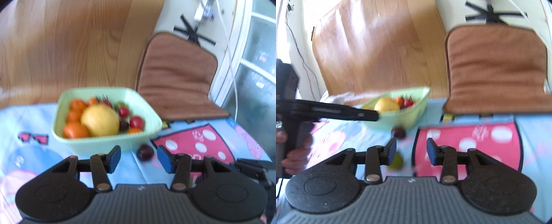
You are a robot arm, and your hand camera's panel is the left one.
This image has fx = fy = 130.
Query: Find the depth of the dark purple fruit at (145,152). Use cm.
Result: About 19.0 cm
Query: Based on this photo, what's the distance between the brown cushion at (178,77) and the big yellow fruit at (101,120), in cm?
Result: About 34.3 cm
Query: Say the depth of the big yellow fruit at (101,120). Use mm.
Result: About 181 mm
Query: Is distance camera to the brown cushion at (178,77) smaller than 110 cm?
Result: Yes
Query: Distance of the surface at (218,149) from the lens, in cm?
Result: About 25.6 cm
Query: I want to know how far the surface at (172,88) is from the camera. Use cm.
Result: About 44.1 cm
